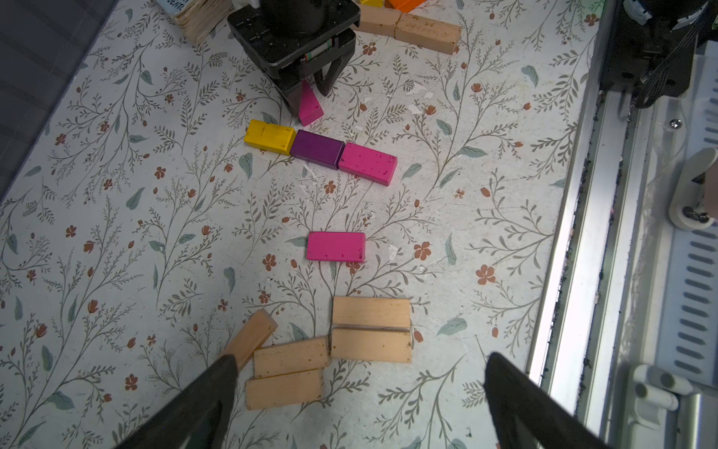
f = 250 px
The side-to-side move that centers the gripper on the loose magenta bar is 0.02 metres to the left.
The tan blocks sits 0.15 metres from the gripper's fingertips.
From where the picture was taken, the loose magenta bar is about 0.26 metres away.
